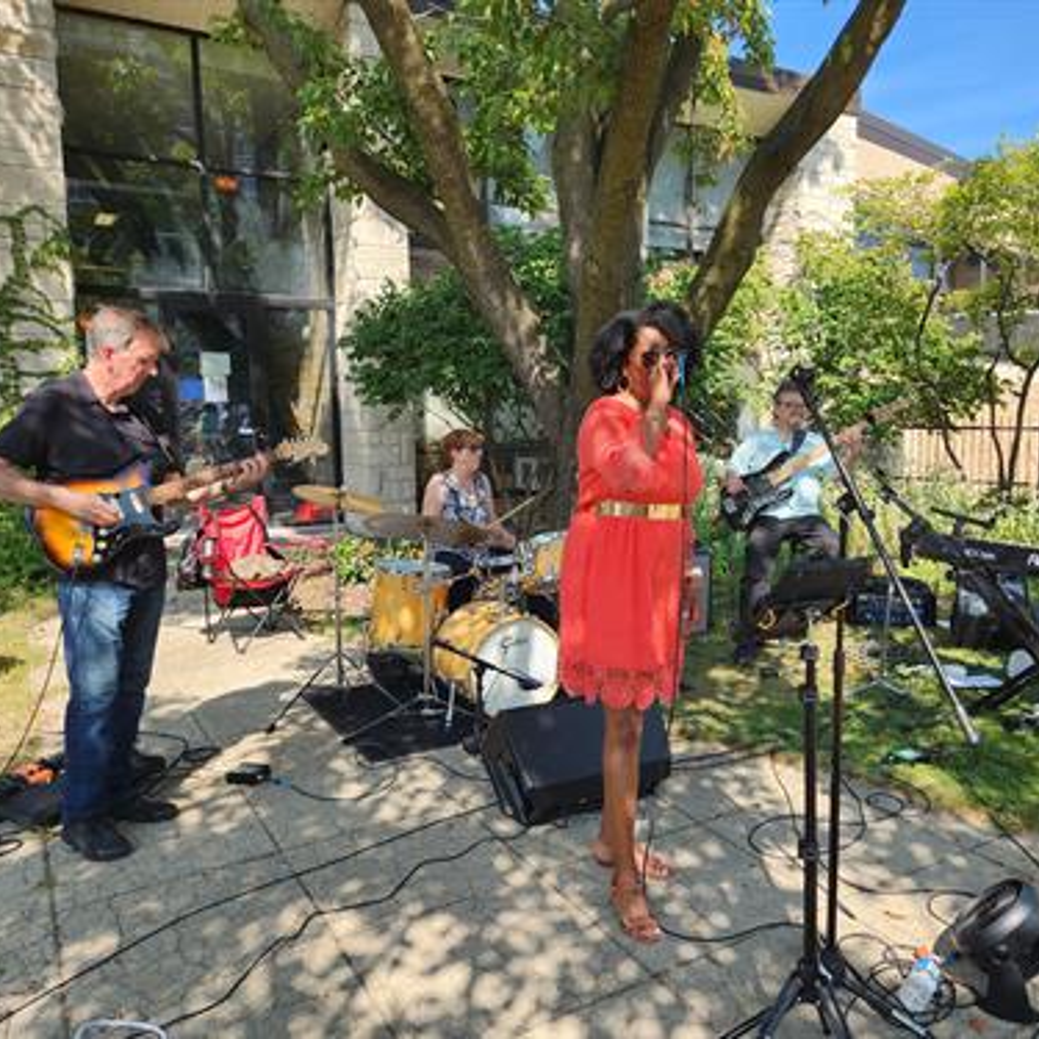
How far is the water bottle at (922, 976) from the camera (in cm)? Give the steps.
Edge pixels: (936, 955), (908, 1011)
Physical span ≈ 17.9 cm
Apparent span = √((936 − 908)² + (1011 − 955)²) = 63 px
Focal length ≈ 950 px
Distance = focal length × physical span ÷ apparent span = 950 × 17.9 ÷ 63 = 269.9 cm
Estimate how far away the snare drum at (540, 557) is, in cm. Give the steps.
Edge pixels: (546, 532), (536, 592)
Physical span ≈ 36.5 cm
Apparent span = √((546 − 536)² + (592 − 532)²) = 61 px
Distance = focal length × physical span ÷ apparent span = 950 × 36.5 ÷ 61 = 568.4 cm
